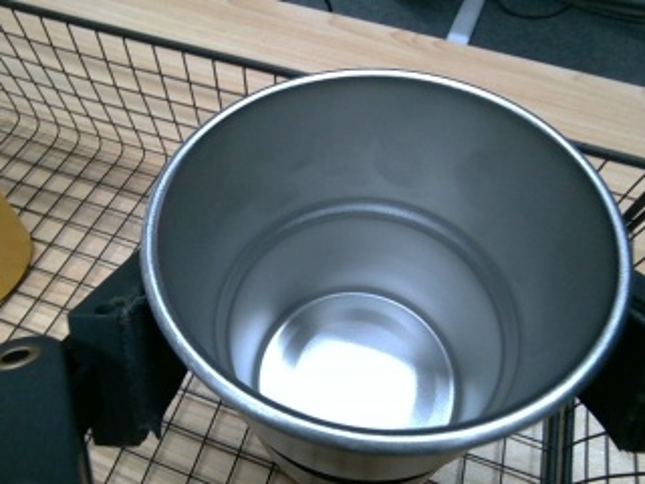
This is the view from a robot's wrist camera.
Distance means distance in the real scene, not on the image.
dist point [563, 126] to point [178, 430] = 25 centimeters
point [178, 430] camera range = 16 centimeters
point [277, 43] depth estimate = 29 centimeters
point [396, 366] distance to camera = 12 centimeters
depth reading for point [426, 337] = 12 centimeters
distance from camera to point [531, 71] = 28 centimeters
estimated depth of point [563, 126] = 25 centimeters
